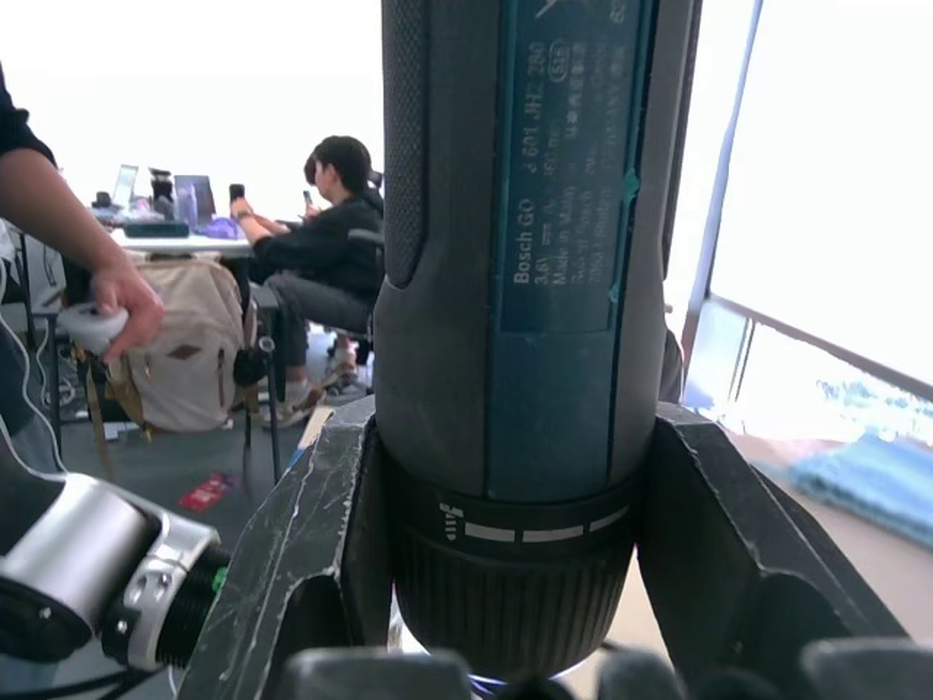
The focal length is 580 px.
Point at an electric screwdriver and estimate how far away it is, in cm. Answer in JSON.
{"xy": [535, 115], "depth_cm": 5.7}
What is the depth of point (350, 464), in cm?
7.0
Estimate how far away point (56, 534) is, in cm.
26.0
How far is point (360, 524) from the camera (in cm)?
6.4
